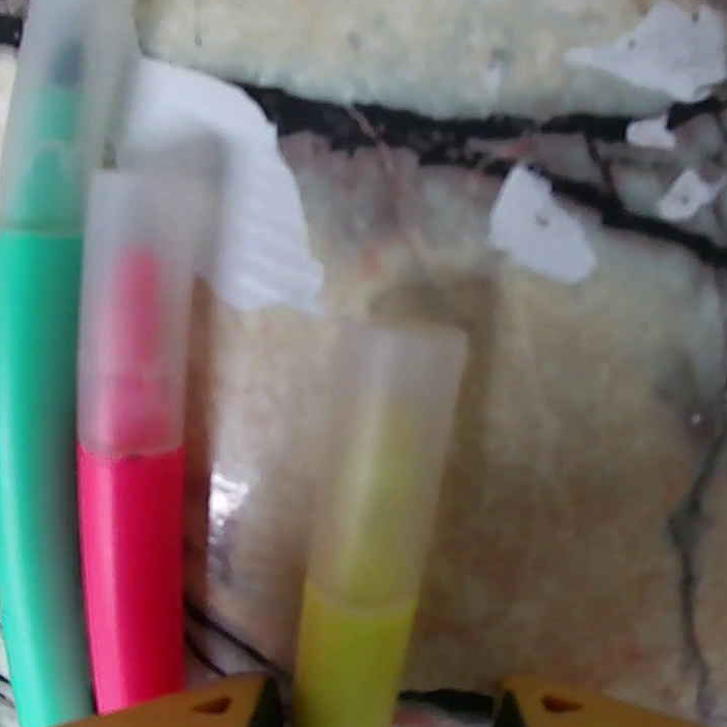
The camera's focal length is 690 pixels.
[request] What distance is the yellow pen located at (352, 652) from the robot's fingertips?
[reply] 1.3 cm
